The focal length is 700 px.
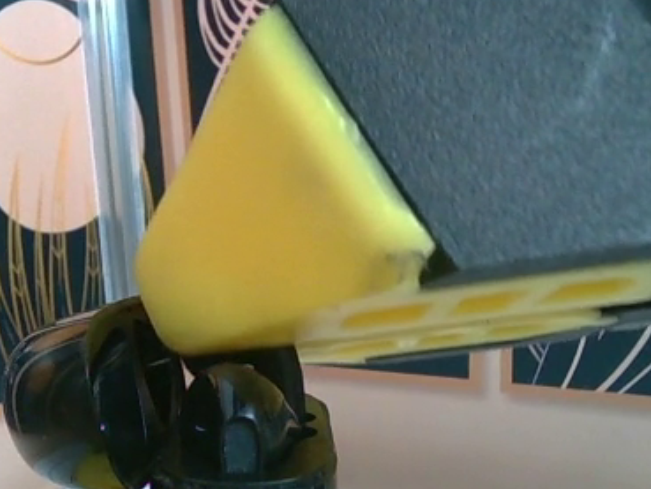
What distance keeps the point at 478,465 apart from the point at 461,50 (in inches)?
28.41

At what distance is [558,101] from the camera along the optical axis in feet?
0.230

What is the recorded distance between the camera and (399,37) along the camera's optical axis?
0.072m

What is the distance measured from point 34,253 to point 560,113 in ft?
2.413

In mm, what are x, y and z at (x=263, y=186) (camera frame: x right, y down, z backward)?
(-7, -6, -75)

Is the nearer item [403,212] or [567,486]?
[403,212]

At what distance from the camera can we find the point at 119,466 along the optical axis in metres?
0.076

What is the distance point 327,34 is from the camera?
7.2 centimetres

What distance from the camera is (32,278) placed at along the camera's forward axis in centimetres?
72.0

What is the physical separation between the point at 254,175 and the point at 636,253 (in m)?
0.038

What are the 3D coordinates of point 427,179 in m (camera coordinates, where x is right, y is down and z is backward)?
(0.010, -0.006, -0.068)

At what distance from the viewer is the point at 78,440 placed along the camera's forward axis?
0.076m

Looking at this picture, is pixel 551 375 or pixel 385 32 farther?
pixel 551 375

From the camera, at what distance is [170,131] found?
81.2 centimetres

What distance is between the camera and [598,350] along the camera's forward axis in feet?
2.233

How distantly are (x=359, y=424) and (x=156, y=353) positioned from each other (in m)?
0.719

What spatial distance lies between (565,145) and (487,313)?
2.6 centimetres

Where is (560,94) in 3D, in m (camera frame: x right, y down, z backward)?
(0.022, -0.014, -0.070)

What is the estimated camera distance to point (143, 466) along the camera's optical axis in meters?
0.079
